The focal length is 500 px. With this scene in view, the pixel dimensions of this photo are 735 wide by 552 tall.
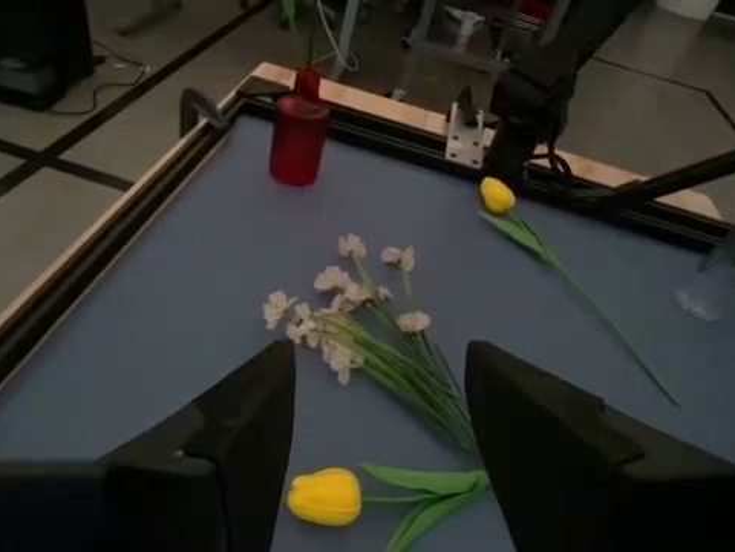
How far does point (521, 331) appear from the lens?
49.2 centimetres

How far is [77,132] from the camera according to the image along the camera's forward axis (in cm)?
195.9

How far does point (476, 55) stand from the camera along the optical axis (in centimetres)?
274.1

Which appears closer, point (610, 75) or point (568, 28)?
point (568, 28)

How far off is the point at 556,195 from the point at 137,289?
1.752 feet

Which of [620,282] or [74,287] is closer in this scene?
[74,287]

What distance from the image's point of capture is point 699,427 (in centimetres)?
45.8

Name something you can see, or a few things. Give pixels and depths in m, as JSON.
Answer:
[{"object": "yellow tulip", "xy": [325, 496], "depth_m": 0.302}, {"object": "white spray", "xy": [346, 307], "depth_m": 0.443}]

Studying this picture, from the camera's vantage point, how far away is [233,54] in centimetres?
282.6

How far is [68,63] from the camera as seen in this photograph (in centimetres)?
212.4

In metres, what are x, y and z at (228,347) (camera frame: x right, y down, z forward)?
(-0.113, 0.058, 0.397)

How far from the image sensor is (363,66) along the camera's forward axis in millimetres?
3015

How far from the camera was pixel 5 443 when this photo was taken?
304 mm

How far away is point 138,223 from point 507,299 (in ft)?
1.235

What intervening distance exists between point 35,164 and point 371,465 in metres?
1.944

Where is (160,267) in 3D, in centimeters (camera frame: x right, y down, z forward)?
(-18.9, -0.8, 44.1)

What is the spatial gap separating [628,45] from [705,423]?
533.0cm

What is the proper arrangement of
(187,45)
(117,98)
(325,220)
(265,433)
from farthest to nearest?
(187,45), (117,98), (325,220), (265,433)
